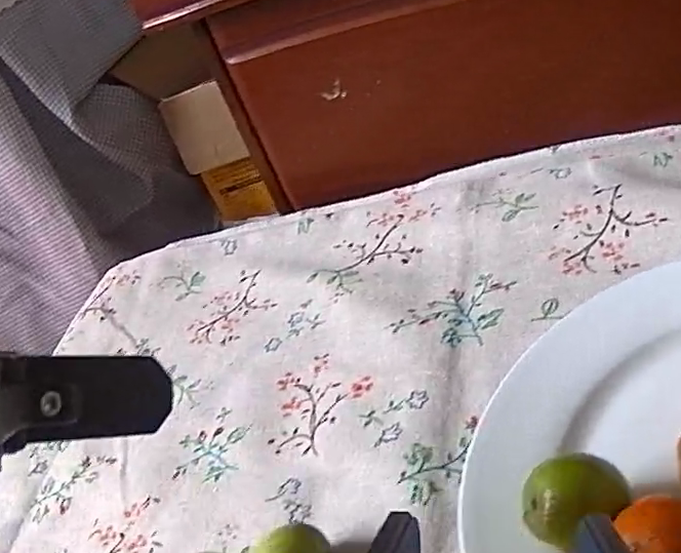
deeper of the spot at pixel (247,284) and the spot at pixel (517,313) = The spot at pixel (247,284)
deeper of the spot at pixel (527,459) and the spot at pixel (583,299) = The spot at pixel (583,299)
deeper of the spot at pixel (257,202) and the spot at pixel (208,495) = The spot at pixel (257,202)
measured depth of the spot at pixel (566,435) = 24.9 cm
dist the spot at pixel (247,284) to the spot at pixel (527,459) = 22.6 cm
